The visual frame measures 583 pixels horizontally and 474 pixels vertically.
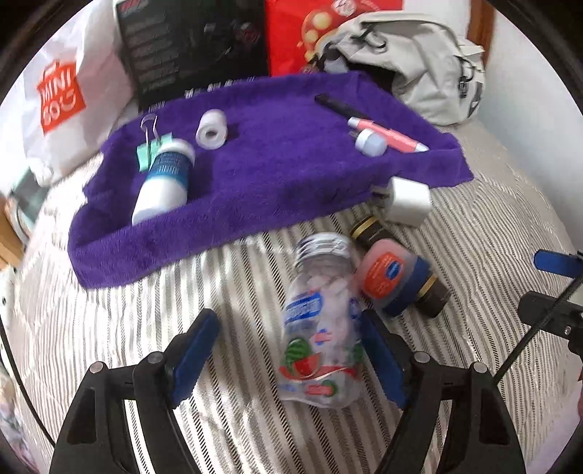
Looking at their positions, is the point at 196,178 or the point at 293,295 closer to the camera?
the point at 293,295

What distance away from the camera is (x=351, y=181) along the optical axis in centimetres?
13.4

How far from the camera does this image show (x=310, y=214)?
14.5 centimetres

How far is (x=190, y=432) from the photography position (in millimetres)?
85

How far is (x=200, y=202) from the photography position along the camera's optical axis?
0.373ft

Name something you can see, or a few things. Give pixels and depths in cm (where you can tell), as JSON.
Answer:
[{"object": "red-and-blue tube", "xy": [390, 276], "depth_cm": 10.5}, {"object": "purple towel", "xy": [273, 175]}, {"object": "black stick", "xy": [338, 106], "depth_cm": 21.6}, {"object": "white charger cube", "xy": [407, 201], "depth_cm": 13.0}, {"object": "white-and-blue bottle", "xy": [164, 179], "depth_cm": 12.5}, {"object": "small cap", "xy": [370, 142], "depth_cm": 16.6}]

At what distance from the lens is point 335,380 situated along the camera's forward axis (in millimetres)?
77

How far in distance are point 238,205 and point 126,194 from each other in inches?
5.20

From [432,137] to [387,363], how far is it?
0.211 m

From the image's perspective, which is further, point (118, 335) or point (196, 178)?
point (196, 178)

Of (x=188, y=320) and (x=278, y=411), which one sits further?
(x=188, y=320)

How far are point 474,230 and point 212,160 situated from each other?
0.243m

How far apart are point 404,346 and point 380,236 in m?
0.076

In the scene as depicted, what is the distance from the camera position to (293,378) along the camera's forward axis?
82mm

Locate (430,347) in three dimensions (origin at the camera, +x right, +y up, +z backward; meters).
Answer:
(0.085, -0.056, -0.104)

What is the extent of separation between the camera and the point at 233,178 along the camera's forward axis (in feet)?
0.551

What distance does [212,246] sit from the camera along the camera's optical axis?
0.448 ft

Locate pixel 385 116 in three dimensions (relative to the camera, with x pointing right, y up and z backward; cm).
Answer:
(11.7, 16.4, -21.4)
